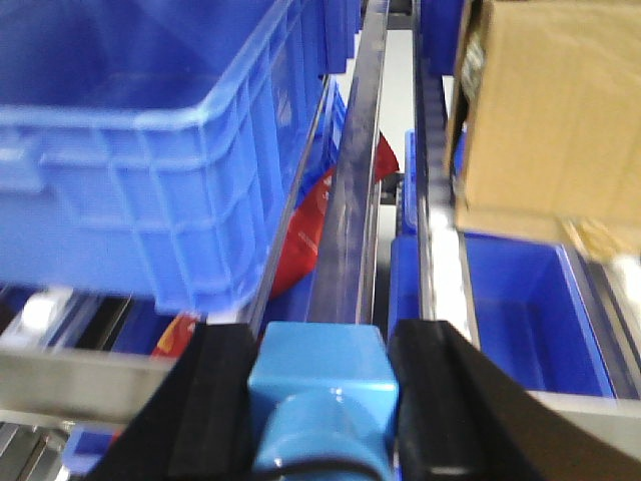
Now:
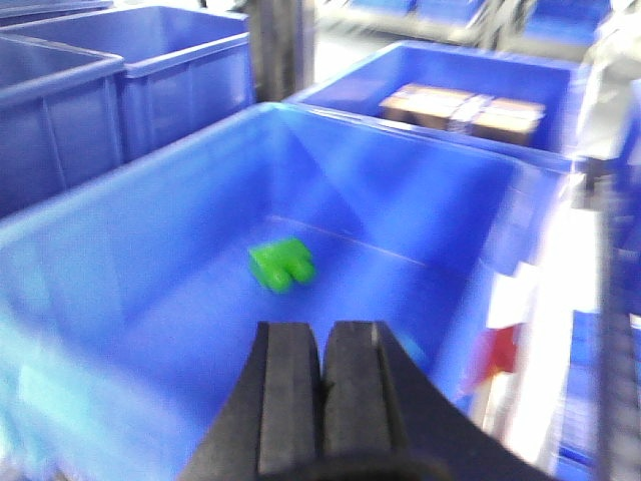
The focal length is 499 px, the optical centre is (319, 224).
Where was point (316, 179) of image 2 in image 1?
[141, 21]
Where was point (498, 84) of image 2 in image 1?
out of view
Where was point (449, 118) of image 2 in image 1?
out of view
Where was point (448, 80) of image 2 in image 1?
out of view
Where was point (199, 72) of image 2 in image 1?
out of view
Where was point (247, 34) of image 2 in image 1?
out of view
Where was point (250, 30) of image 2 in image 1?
out of view
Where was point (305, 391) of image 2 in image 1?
on the gripper
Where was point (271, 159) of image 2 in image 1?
[91, 13]
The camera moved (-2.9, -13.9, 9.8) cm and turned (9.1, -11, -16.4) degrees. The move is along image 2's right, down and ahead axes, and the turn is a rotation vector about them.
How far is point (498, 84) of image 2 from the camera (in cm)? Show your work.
In image 1: out of view, so can't triangulate
Depth ≈ 95.8 cm
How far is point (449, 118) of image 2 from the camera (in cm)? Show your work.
In image 1: out of view, so can't triangulate
Depth ≈ 89.3 cm
